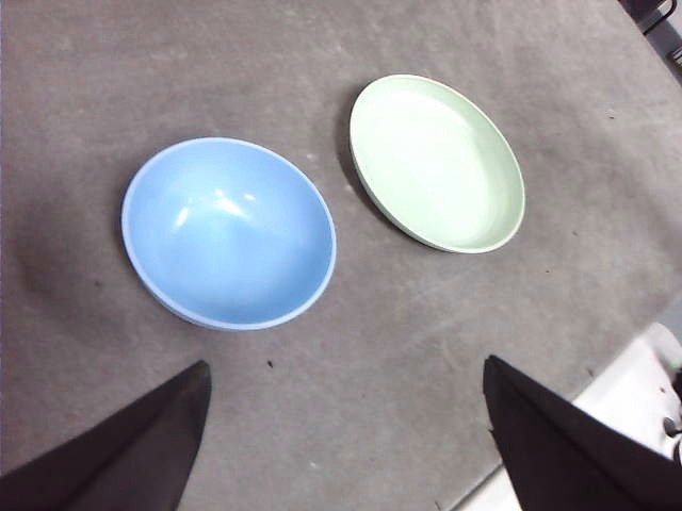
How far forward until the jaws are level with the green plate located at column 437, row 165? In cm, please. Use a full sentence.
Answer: The remaining forward travel before the fingers are even with the green plate located at column 437, row 165 is 38.6cm.
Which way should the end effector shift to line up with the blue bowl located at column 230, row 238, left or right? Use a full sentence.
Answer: In the photo, the blue bowl located at column 230, row 238 is found to the left of the gripper.
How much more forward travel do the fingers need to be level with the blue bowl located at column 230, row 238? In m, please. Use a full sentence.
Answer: The approach-axis offset between the TCP and the blue bowl located at column 230, row 238 is 0.228m.
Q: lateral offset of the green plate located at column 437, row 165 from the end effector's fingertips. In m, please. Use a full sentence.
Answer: With respect to the gripper tips, the lateral displacement of the green plate located at column 437, row 165 is 0.088m to the right.
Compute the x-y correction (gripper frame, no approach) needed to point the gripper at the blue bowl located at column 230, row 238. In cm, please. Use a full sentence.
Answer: To line the gripper up with the blue bowl located at column 230, row 238 in its own frame, it should move 8.7cm to the left and 4.0cm down.
